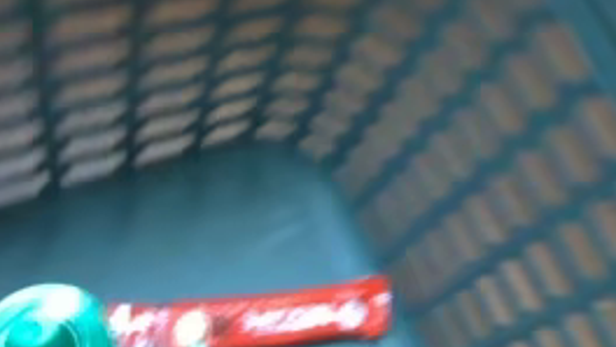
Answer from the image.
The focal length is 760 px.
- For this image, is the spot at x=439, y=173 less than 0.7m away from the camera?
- yes
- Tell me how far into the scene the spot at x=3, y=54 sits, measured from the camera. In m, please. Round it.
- 0.31m
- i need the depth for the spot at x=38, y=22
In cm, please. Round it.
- 30cm
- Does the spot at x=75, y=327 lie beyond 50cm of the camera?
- no
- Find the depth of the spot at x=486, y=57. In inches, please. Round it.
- 13in
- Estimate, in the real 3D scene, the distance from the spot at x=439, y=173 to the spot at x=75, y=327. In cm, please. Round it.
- 17cm
